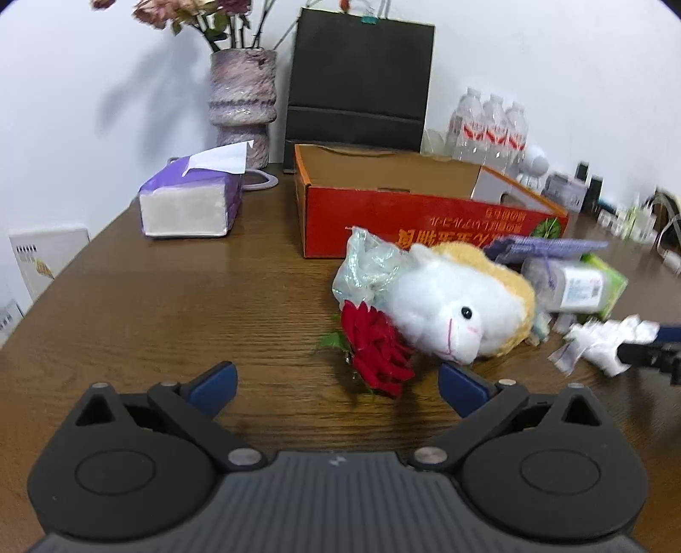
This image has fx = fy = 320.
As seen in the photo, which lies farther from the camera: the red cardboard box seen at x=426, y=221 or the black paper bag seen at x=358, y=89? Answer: The black paper bag.
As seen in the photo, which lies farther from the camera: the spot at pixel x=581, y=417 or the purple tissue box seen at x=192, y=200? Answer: The purple tissue box seen at x=192, y=200.
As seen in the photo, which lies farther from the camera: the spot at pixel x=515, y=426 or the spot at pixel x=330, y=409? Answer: The spot at pixel x=330, y=409.
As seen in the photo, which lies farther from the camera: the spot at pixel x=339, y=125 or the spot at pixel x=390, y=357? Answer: The spot at pixel x=339, y=125.
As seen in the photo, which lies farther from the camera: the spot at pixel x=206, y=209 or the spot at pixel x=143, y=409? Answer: The spot at pixel x=206, y=209.
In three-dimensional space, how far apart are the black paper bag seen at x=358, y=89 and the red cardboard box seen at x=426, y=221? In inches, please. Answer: 13.9 inches.
